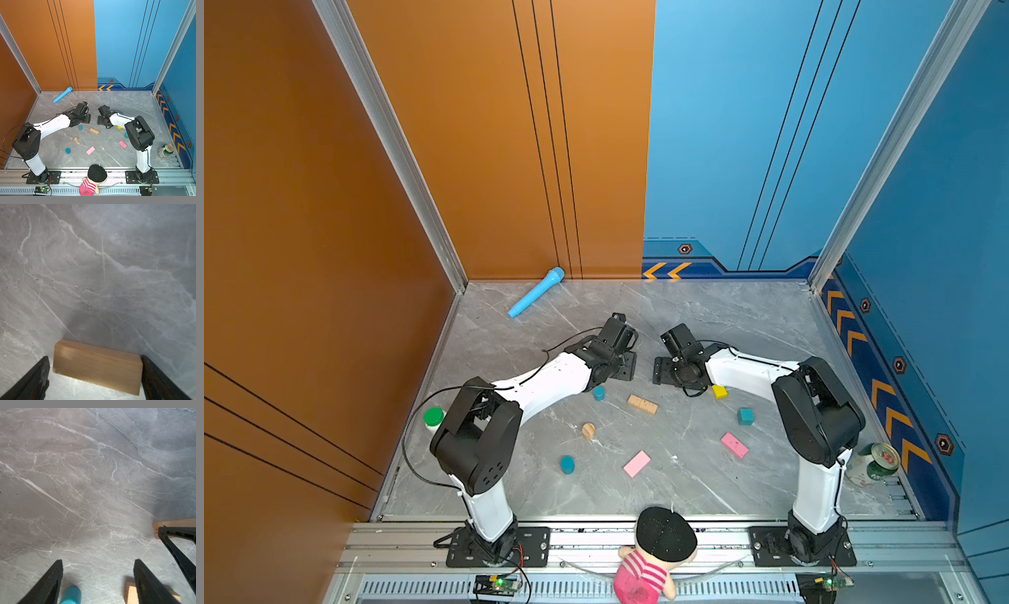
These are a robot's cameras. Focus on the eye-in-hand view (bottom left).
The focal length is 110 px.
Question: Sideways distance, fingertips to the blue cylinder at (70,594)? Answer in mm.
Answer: Left by 36 millimeters.

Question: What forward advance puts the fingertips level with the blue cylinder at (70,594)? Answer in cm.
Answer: Roughly 2.0 centimeters.

